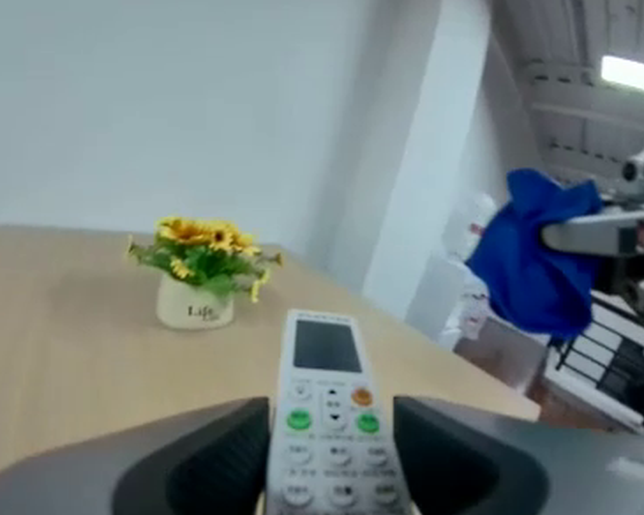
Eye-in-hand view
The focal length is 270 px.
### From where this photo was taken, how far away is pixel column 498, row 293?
185 millimetres

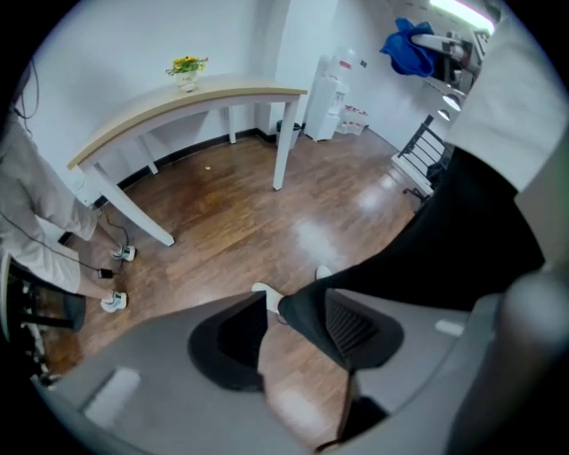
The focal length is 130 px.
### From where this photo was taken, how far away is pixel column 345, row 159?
1499 millimetres

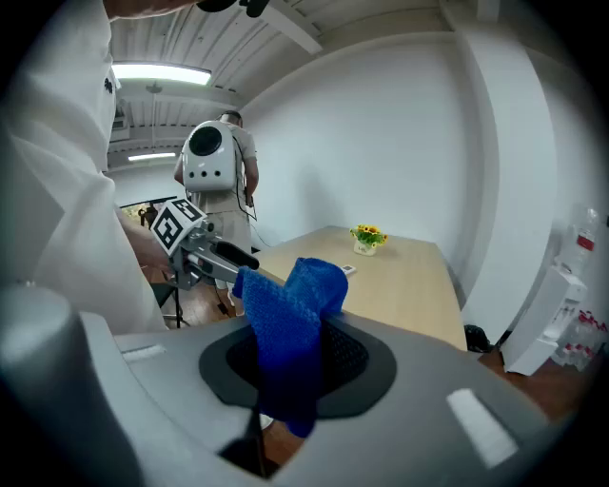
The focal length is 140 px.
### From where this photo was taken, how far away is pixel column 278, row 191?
1765 millimetres

